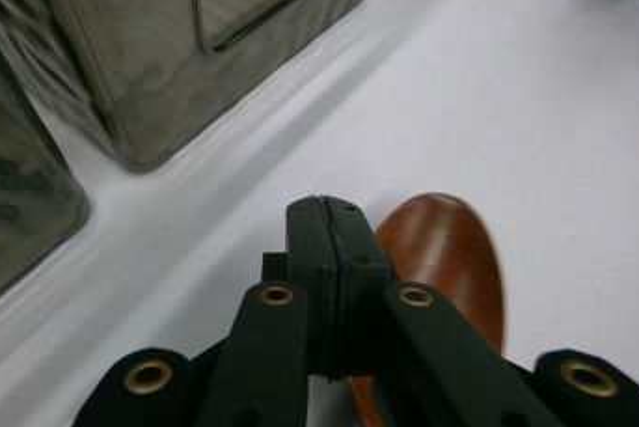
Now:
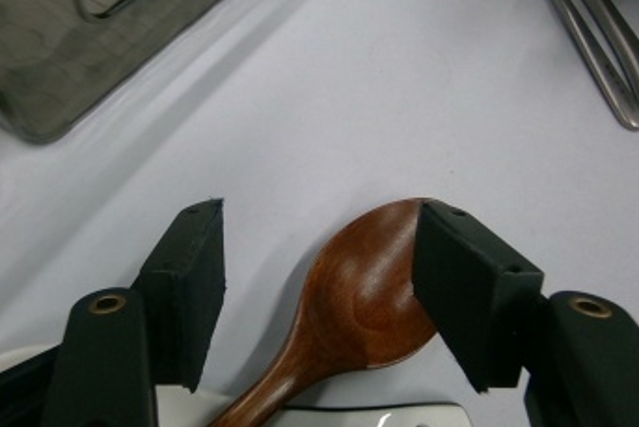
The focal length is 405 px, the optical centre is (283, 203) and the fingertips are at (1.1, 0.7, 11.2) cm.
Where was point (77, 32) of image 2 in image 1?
[192, 65]
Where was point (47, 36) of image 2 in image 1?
[165, 69]
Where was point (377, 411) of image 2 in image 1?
out of view
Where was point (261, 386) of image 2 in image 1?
out of view
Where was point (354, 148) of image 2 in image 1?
[465, 201]
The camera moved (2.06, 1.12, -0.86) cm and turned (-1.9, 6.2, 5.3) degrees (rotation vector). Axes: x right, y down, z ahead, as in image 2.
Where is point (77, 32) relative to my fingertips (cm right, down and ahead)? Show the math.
Match in image 1: (192, 65)
Lens distortion: small
With the camera's turn undone = (192, 65) rotated by (1.9, -6.2, -5.3) degrees = (130, 57)
Shift in x = 130 - 77 = 53 px
Pixels from centre = 130 - 283 = -153 px
Depth = (focal length * move right - pixels from centre * move ahead) / shift = (405 * 2.06 - (-153) * (-0.86)) / 53 = (834.3 - 131.58) / 53 = 702.72 / 53 = 13.3 cm
Right of the camera = (x - centre x) * depth / focal length = (77 - 283) * 13.3 / 405 = -6.8 cm
Down from the camera = (y - centre y) * depth / focal length = (32 - 203) * 13.3 / 405 = -5.6 cm
From the fingertips = (right, down, depth) - fingertips = (-6.8, -5.6, 13.3) - (1.1, 0.7, 11.2) = (-7.9, -6.3, 2.1) cm
Between the fingers? no
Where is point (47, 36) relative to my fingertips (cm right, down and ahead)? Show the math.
Match in image 1: (165, 69)
Lens distortion: small
With the camera's turn undone = (165, 69) rotated by (1.9, -6.2, -5.3) degrees = (101, 62)
Shift in x = 101 - 47 = 54 px
Pixels from centre = 101 - 283 = -182 px
Depth = (focal length * move right - pixels from centre * move ahead) / shift = (405 * 2.06 - (-182) * (-0.86)) / 54 = (834.3 - 156.52) / 54 = 677.78 / 54 = 12.6 cm
Right of the camera = (x - centre x) * depth / focal length = (47 - 283) * 12.6 / 405 = -7.3 cm
Down from the camera = (y - centre y) * depth / focal length = (36 - 203) * 12.6 / 405 = -5.2 cm
From the fingertips = (right, down, depth) - fingertips = (-7.3, -5.2, 12.6) - (1.1, 0.7, 11.2) = (-8.4, -5.9, 1.4) cm
Between the fingers? no
